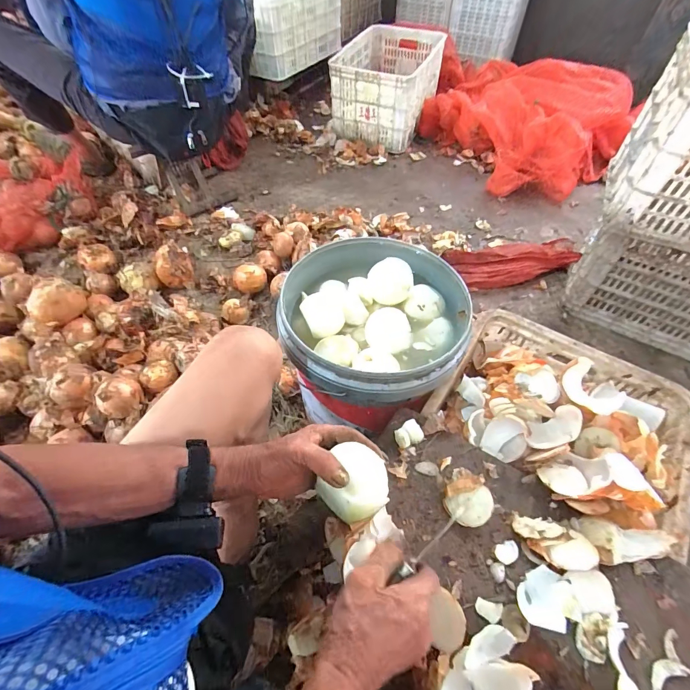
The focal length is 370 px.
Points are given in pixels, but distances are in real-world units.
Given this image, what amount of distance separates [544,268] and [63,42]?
1.359m

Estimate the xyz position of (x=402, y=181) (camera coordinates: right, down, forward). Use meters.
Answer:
(0.221, -0.626, 1.414)

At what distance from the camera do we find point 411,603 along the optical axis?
32.0 centimetres

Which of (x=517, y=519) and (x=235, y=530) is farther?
(x=235, y=530)

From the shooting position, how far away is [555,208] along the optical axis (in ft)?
4.204

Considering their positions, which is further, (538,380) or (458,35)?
(458,35)

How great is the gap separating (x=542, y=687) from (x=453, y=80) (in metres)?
2.216

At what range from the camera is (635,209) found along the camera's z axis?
0.744 meters

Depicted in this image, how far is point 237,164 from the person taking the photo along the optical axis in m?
1.438

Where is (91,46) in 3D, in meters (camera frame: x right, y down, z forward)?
(-0.608, -0.715, 0.886)

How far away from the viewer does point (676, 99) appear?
641mm

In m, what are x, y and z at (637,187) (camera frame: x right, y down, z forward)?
(0.570, -0.308, 0.720)

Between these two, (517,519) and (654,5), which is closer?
(517,519)

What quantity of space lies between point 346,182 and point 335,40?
36.16 inches

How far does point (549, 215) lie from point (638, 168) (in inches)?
21.90

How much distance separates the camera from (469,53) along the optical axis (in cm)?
178.0

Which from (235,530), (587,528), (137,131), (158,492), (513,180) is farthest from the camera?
(513,180)

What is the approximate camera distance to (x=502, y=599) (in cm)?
41.7

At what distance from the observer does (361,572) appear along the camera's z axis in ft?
1.132

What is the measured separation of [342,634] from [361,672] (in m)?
0.028

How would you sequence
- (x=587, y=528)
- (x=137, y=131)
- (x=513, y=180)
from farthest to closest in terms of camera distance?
(x=513, y=180) > (x=137, y=131) > (x=587, y=528)

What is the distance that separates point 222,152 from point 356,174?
514mm

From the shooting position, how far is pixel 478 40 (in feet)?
5.718
